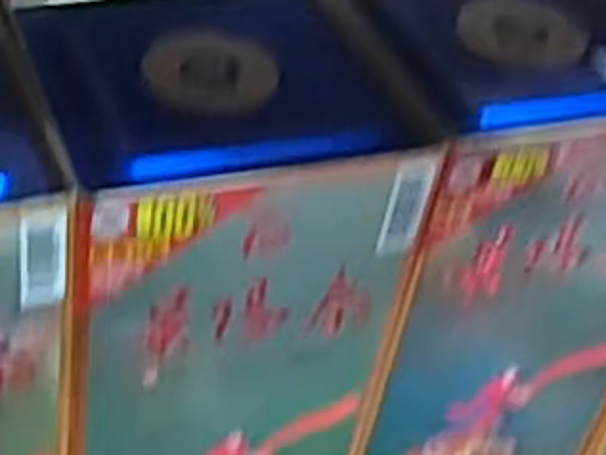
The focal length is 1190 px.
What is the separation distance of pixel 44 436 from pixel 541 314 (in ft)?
0.76

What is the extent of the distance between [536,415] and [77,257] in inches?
11.45

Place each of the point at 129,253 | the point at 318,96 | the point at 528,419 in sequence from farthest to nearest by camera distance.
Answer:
the point at 528,419, the point at 318,96, the point at 129,253

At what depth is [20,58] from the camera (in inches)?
17.99

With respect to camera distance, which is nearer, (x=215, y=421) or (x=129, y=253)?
(x=129, y=253)

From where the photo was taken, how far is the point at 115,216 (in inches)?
16.18

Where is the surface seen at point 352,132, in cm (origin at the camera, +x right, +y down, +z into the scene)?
(1.8, -3.5, 45.6)

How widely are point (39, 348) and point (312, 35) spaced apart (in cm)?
17.7

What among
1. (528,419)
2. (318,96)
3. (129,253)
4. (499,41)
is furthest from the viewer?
(528,419)

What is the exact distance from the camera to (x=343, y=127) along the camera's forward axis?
0.46 meters

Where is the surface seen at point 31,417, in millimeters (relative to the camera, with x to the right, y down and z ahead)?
(-107, 75, 461)

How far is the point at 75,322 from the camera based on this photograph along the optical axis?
43.7 centimetres

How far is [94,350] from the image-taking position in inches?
17.75

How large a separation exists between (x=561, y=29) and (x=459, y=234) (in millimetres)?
105

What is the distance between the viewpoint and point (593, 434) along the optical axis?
25.10 inches

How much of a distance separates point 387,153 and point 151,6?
0.14 metres

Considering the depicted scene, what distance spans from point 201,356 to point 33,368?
6.8 cm

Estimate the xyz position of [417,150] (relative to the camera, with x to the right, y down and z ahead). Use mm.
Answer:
(42, -28, 451)

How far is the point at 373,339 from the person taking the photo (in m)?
0.51

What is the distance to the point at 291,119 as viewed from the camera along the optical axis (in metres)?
0.46

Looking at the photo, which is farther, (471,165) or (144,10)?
(144,10)

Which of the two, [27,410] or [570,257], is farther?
[570,257]

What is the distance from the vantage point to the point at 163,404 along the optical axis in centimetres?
48.6
